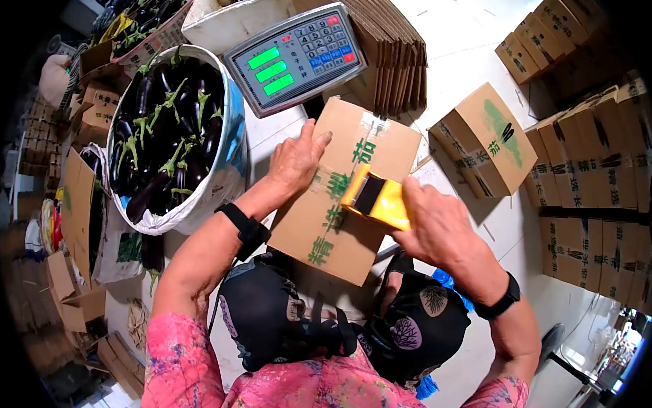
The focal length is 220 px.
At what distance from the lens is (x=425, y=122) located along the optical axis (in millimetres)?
647

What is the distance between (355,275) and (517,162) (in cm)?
55.9

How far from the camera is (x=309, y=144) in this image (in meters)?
0.346

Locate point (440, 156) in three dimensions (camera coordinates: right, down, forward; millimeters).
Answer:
(377, -158, 645)

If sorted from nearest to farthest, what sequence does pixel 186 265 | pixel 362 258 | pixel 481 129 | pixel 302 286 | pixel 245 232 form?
pixel 186 265 < pixel 245 232 < pixel 362 258 < pixel 481 129 < pixel 302 286

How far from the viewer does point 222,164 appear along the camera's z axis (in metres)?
0.457

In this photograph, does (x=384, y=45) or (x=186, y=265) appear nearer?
(x=186, y=265)

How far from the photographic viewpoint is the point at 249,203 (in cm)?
29.5

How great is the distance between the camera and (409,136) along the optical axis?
35.5 centimetres

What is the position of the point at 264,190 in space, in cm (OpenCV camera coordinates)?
(-8.9, -1.9, 31.3)

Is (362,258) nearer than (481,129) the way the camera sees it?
Yes

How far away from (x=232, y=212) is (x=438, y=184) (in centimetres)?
61.3

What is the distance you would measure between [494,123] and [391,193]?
0.469m

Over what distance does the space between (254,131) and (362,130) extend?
18.09 inches

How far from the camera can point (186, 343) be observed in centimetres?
16.0

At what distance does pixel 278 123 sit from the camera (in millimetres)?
678

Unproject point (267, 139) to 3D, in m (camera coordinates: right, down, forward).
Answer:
(-0.192, -0.211, 0.688)

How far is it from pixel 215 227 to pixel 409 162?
317mm

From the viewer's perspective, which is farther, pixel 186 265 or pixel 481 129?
pixel 481 129

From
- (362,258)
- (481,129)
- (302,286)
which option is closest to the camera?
(362,258)

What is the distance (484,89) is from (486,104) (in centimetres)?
5.2

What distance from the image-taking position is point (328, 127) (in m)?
0.367

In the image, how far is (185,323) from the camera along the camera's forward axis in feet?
0.584
